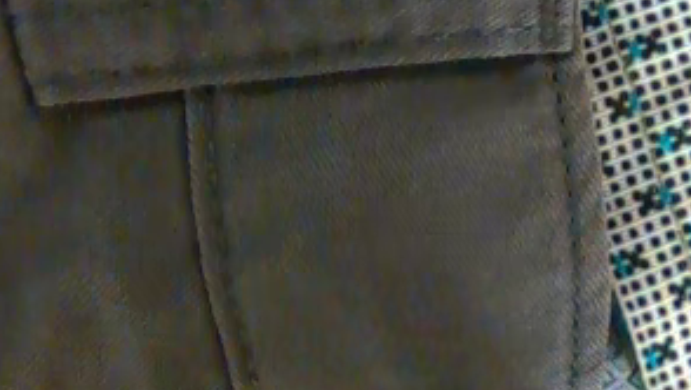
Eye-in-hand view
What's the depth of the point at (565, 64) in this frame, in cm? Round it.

8 cm

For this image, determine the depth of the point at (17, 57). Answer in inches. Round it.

3 in

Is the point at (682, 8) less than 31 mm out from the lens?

no

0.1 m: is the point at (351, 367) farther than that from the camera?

no

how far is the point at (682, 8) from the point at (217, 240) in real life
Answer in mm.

53 mm

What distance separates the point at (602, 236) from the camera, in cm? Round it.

8 cm

